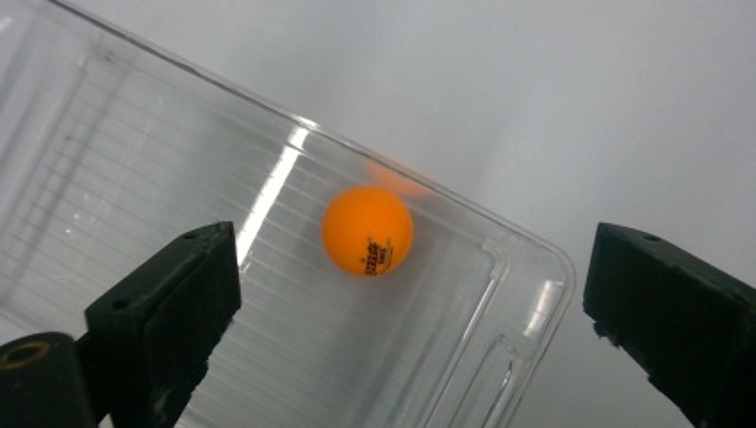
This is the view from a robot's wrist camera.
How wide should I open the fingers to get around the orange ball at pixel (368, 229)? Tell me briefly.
Something like 38 millimetres.
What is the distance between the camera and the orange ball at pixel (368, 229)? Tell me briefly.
About 156 millimetres from the camera.
